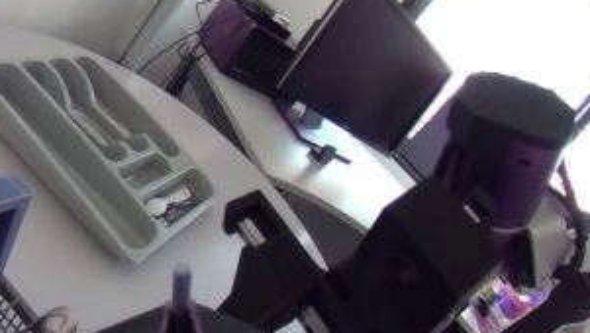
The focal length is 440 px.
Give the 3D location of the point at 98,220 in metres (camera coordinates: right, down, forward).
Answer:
(-0.224, 0.062, 0.473)

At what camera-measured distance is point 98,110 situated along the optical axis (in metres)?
0.680

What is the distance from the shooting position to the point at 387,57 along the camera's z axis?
1446mm

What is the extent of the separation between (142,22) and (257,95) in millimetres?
631

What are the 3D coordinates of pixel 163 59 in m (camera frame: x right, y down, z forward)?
(-0.435, -0.372, 1.446)

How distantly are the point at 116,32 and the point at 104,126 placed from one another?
764mm

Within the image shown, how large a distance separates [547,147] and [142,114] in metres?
0.686

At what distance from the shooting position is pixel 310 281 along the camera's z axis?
0.183 metres

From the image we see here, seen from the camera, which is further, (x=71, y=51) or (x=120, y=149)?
(x=71, y=51)

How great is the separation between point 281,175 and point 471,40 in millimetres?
1663

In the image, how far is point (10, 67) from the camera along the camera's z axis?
0.538m

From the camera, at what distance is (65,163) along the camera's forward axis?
554 millimetres

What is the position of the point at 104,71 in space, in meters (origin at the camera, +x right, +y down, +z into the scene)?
(-0.333, -0.177, 0.733)

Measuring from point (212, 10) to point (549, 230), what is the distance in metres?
1.437

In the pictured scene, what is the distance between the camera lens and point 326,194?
1.249 m

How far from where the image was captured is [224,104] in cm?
125.5

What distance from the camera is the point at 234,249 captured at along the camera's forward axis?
0.711 metres

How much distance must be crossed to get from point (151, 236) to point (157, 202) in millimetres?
77

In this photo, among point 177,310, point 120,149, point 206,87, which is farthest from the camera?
point 206,87

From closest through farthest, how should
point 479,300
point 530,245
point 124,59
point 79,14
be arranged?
point 530,245 → point 124,59 → point 79,14 → point 479,300

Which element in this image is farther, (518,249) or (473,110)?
(518,249)

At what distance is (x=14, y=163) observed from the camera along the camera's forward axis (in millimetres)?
486

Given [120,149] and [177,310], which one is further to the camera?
[120,149]
